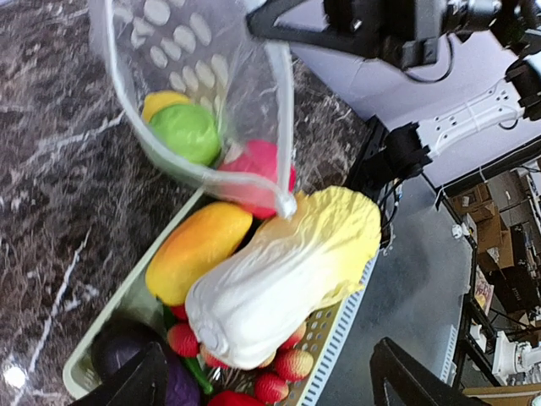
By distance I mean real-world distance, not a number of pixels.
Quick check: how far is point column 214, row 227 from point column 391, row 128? Around 0.635 m, point to point.
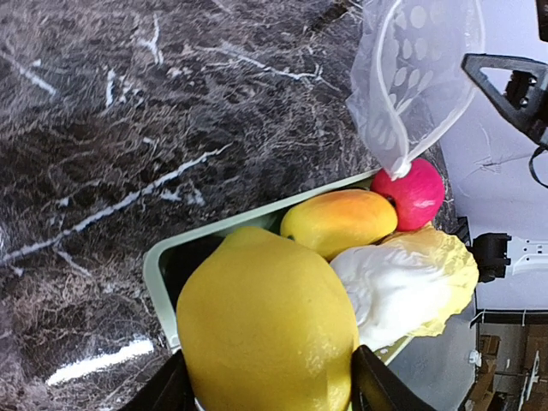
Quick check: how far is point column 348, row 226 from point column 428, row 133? Around 0.113 m, point to point.
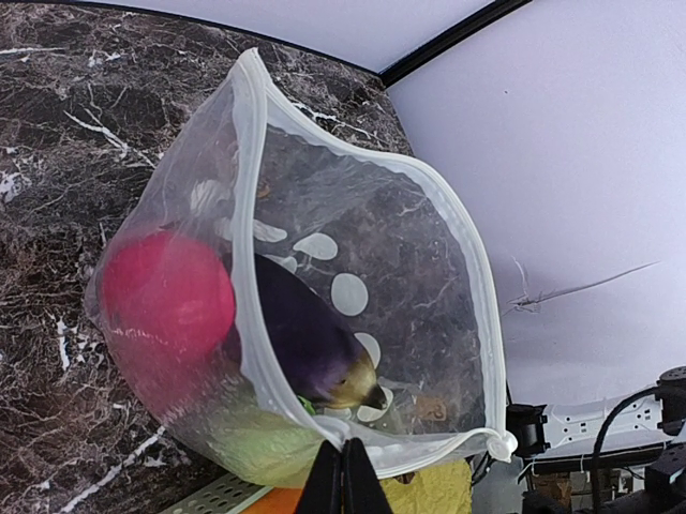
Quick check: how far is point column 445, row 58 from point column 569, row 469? Around 1.000 m, point to point.
